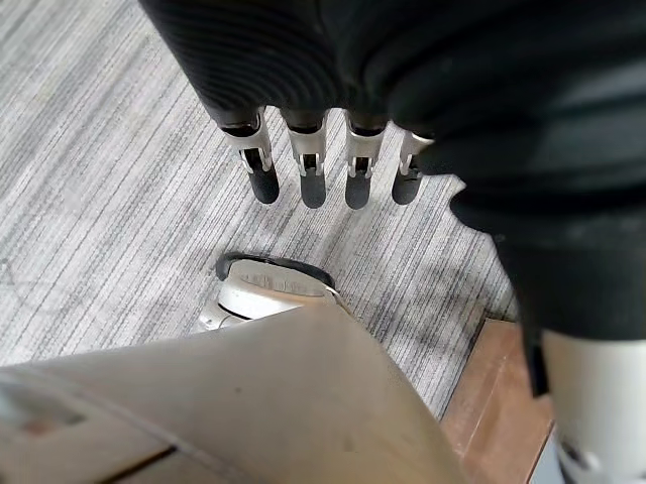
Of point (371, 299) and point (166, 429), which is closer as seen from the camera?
point (166, 429)

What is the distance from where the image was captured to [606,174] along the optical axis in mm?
45

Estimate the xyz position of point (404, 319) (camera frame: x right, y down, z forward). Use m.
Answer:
(0.118, 0.111, 0.497)

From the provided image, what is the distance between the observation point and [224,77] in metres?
0.073

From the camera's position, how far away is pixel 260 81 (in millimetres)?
73

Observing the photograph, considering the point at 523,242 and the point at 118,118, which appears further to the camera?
the point at 118,118

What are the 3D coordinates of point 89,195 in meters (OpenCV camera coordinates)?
(-0.352, -0.082, 0.443)

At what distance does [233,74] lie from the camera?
71 mm

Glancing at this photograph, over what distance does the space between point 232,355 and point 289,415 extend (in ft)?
0.087

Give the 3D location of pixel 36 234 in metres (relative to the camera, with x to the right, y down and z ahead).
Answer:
(-0.418, -0.024, 0.429)

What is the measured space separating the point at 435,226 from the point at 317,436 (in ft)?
1.601

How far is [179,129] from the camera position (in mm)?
466

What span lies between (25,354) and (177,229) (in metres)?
0.261

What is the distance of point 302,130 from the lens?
13.9 cm

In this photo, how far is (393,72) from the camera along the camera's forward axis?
0.171 ft

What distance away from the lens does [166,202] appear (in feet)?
1.498

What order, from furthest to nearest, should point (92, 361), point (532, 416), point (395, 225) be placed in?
1. point (395, 225)
2. point (532, 416)
3. point (92, 361)

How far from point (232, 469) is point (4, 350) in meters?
0.538

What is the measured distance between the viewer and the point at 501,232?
51 millimetres

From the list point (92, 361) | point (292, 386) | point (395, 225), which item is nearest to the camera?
point (292, 386)

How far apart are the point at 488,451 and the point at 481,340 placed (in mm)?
165

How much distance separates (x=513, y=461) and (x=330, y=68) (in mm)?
491

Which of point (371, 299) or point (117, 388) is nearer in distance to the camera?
point (117, 388)
